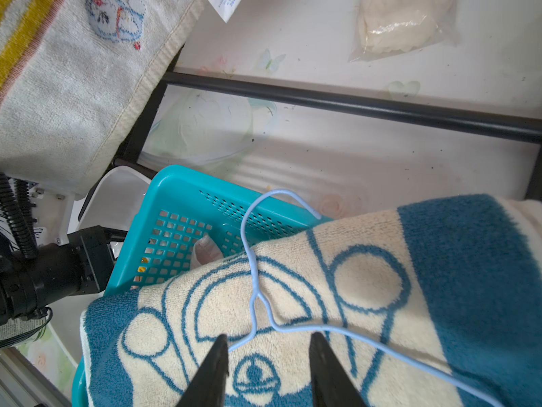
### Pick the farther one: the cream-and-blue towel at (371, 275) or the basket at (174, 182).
basket

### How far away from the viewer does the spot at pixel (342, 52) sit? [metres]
0.320

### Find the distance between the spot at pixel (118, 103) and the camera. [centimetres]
23.6

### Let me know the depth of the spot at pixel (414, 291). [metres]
0.129

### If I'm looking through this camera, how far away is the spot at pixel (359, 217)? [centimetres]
14.9

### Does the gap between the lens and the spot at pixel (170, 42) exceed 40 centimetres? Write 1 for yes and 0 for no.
0

